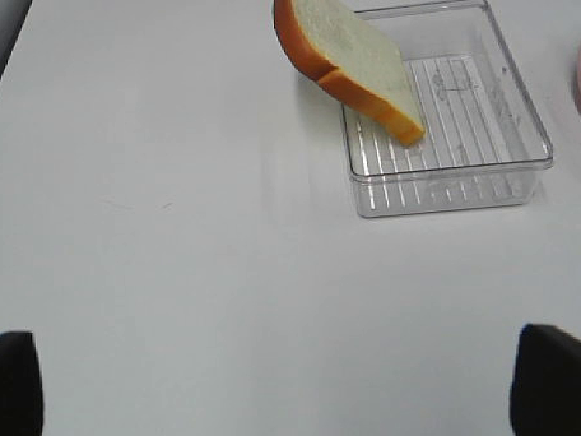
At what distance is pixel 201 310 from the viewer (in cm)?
41.0

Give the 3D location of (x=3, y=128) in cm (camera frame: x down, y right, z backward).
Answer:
(-7.7, -24.7, -53.7)

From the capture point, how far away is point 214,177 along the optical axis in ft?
1.588

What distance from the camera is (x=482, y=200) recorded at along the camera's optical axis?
0.441 meters

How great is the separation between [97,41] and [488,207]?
39.9cm

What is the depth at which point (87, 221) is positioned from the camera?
0.465 metres

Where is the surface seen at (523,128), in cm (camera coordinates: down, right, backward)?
(-6.5, 16.8, -46.0)

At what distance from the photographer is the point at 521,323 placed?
15.33 inches

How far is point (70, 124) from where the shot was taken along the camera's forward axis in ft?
1.753

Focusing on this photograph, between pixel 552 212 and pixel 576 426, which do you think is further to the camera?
pixel 552 212

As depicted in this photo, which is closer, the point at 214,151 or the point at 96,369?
the point at 96,369

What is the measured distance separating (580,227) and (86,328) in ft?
1.099

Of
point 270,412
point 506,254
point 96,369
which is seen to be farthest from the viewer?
point 506,254

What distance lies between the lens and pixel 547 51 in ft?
1.806

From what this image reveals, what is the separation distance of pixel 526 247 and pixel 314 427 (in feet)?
0.613

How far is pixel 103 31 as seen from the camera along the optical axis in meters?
0.617

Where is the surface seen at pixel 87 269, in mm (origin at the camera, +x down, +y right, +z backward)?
(36, -142, -437)

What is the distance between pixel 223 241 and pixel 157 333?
8.1 centimetres

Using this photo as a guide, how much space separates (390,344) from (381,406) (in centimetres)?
3.9

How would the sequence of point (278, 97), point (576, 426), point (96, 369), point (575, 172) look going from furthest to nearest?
point (278, 97) → point (575, 172) → point (96, 369) → point (576, 426)

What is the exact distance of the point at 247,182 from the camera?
479mm

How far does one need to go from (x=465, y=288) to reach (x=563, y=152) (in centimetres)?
14.9

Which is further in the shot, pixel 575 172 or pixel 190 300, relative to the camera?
pixel 575 172
